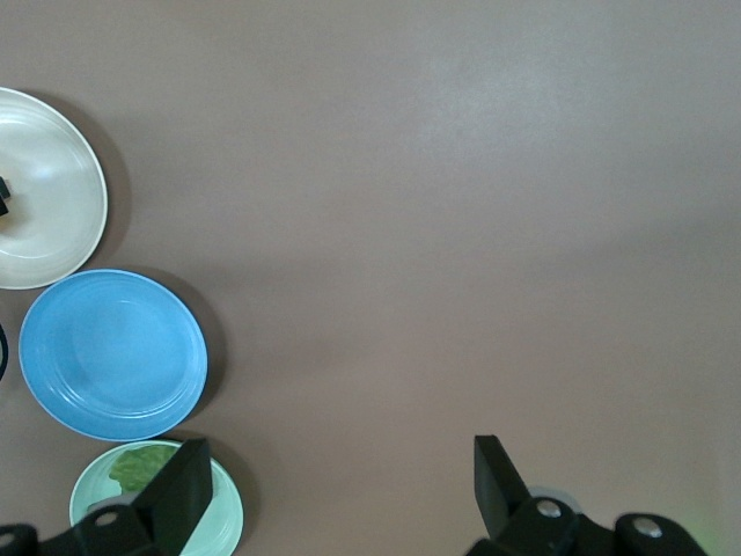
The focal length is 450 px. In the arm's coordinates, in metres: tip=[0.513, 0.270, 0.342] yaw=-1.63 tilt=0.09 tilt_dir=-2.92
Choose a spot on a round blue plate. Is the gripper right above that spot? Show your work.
Round blue plate: pixel (114, 353)
Where the gripper would land: (352, 272)
Offset right in the image: about -0.271 m
Offset up in the image: about -0.086 m
Image right, in the arm's axes = (cos(yaw), sin(yaw)) = (cos(-1.63), sin(-1.63)) = (-0.059, -0.998)
Image up, in the arm's axes = (-sin(yaw), cos(yaw)) = (0.998, -0.059)
Move = offset right * image right + offset up * image up = -0.271 * (-0.059, -0.998) + (-0.086) * (0.998, -0.059) = (-0.070, 0.276) m
Goal = tip + move = (0.513, 0.270) + (-0.070, 0.276) = (0.443, 0.546) m
Distance to move = sqrt((-0.070)^2 + 0.276^2) = 0.285 m
Lined up (within 0.02 m)? 0.285 >= 0.02, so no
